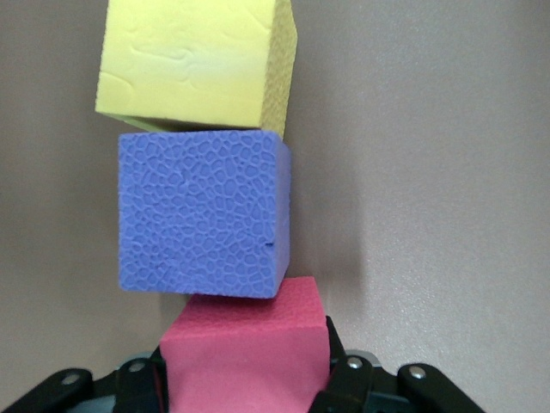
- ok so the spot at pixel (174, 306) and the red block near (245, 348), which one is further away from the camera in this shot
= spot at pixel (174, 306)
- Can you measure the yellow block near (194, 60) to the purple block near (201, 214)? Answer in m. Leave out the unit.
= 0.053
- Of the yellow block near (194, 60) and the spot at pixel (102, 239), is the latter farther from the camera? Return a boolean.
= true
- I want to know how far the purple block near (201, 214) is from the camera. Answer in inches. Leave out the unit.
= 4.5
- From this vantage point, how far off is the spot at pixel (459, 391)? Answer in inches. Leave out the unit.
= 3.8
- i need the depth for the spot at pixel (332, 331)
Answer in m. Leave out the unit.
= 0.138
